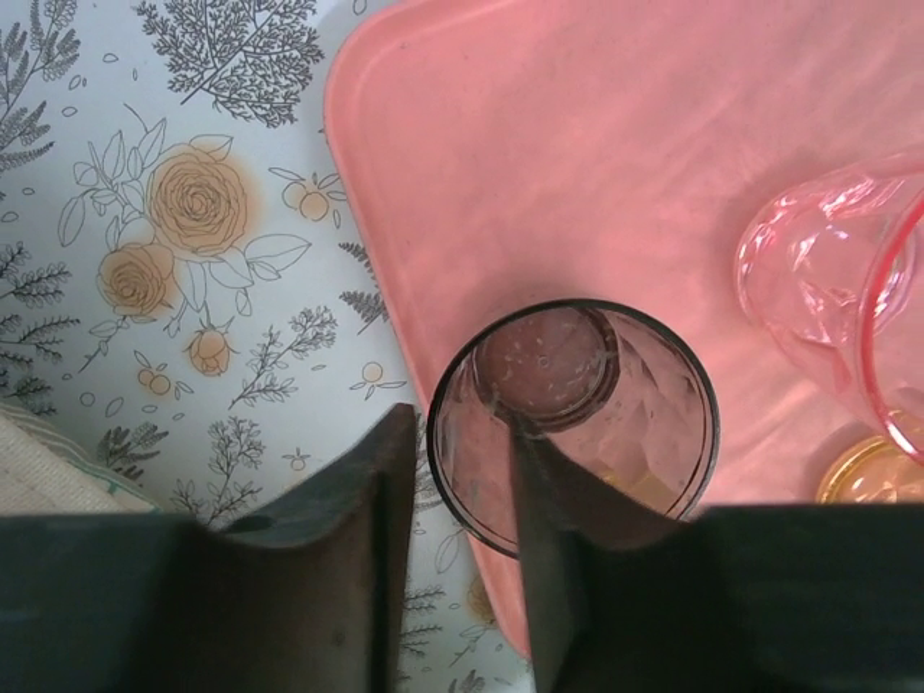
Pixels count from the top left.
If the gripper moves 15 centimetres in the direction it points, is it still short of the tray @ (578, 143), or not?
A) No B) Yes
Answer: A)
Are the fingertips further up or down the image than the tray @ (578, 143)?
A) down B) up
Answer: A)
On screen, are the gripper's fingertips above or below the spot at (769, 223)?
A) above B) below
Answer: B)
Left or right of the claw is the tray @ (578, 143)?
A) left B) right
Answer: B)
